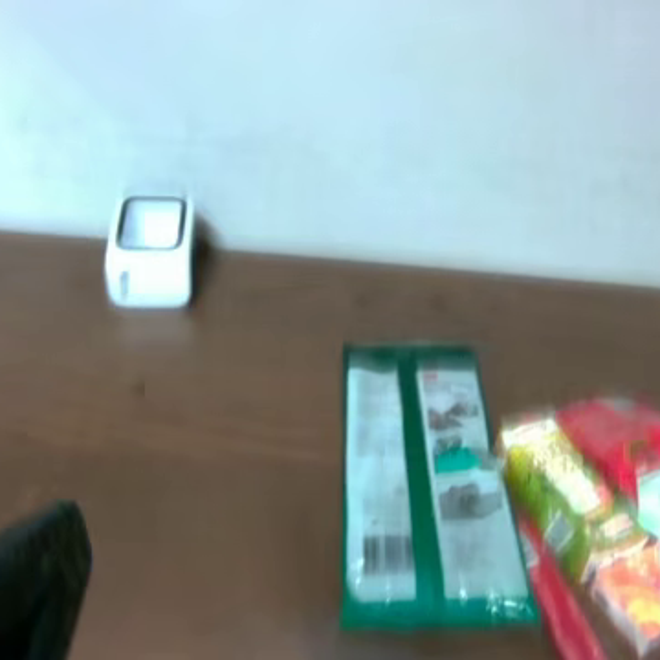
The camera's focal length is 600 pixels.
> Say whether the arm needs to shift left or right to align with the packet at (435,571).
right
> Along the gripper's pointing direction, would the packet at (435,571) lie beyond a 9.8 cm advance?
yep
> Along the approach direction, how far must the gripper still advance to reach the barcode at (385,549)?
Something like 10.2 in.
